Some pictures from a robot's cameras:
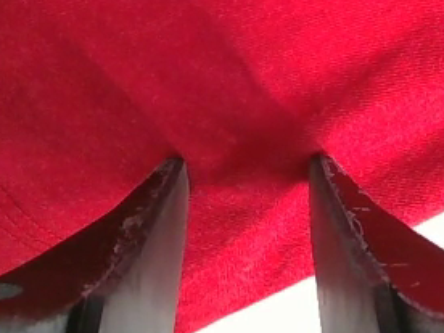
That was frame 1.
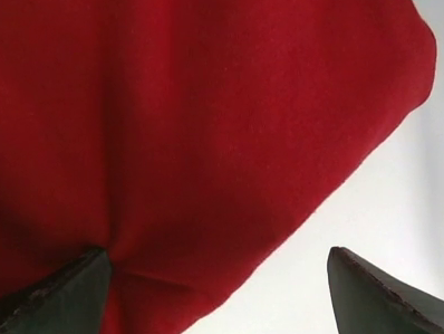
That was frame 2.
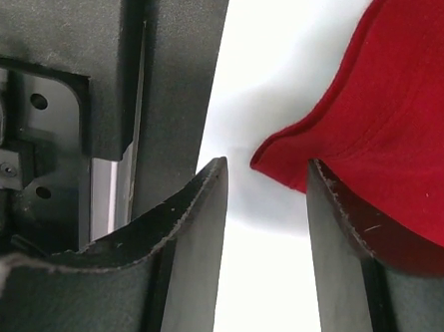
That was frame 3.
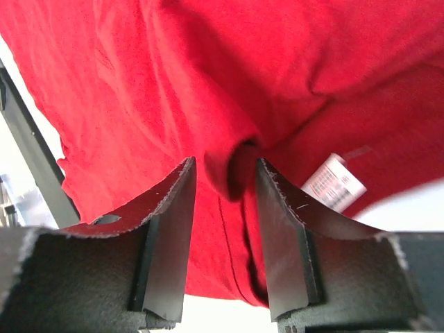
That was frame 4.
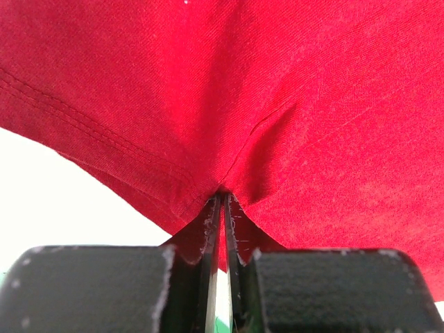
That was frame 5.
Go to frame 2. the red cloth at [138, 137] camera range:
144 millimeters.
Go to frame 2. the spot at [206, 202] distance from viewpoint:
158 millimeters.
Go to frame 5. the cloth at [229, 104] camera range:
105 millimeters.
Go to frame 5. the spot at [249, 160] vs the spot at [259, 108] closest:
The spot at [259, 108].
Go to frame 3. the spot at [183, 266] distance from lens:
82 millimeters.
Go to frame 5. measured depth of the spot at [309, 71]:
107 millimeters.
